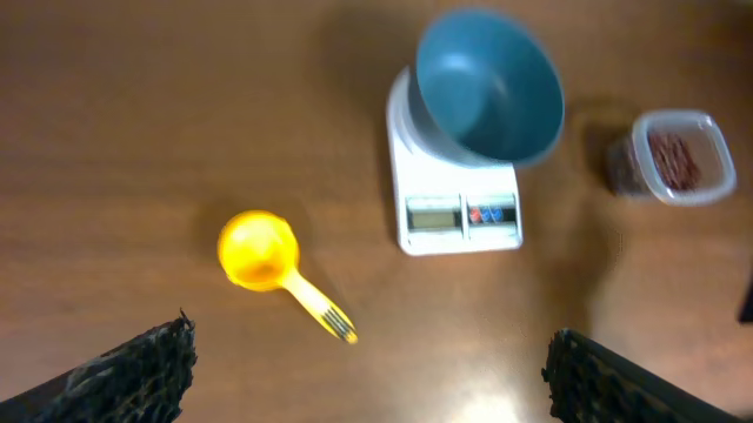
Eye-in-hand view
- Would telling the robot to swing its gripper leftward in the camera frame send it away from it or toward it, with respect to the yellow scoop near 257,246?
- Toward it.
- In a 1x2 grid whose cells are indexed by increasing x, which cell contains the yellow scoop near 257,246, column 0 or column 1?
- Column 0.
